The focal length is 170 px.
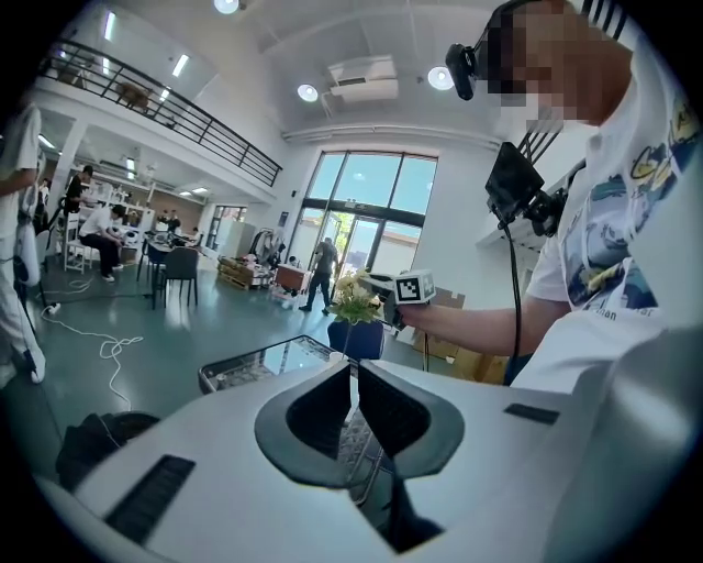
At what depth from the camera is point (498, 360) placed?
233.0cm

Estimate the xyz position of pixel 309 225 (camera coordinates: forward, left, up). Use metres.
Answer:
(4.710, 1.291, 1.571)

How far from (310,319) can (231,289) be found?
6.045 ft

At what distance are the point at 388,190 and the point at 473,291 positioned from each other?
3153mm

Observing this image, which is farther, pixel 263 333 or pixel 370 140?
pixel 370 140

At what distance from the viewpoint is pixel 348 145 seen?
4.12 meters

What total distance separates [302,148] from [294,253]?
358.4 centimetres

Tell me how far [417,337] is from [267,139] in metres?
6.88

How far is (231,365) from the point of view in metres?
0.51

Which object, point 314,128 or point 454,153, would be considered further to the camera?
point 314,128

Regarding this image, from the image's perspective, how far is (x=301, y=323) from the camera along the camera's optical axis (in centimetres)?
278.8

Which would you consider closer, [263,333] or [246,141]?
[263,333]

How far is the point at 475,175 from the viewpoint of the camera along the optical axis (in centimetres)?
296.3

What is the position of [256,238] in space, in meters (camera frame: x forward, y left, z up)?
(4.357, 2.791, 1.187)

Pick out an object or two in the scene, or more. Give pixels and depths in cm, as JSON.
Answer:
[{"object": "table", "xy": [265, 364], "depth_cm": 60.9}, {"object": "flowers", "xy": [354, 300], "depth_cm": 45.4}]

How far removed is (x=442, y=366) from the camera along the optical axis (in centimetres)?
265.4

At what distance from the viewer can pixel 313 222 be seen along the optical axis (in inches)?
183.41

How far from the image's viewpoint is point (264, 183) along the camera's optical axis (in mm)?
4320
